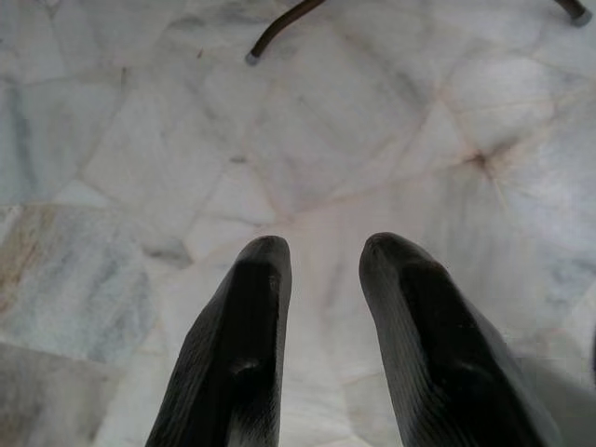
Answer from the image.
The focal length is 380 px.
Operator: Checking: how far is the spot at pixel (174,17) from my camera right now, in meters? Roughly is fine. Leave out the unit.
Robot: 0.91
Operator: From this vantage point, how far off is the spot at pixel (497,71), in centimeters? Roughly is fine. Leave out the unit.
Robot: 75
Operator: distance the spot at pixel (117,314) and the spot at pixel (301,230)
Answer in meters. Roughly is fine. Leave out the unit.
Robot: 0.43
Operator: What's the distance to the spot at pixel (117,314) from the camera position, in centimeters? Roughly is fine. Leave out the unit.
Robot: 81
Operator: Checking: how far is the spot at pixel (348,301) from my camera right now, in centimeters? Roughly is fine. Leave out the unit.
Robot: 70
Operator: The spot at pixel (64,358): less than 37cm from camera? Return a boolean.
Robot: False
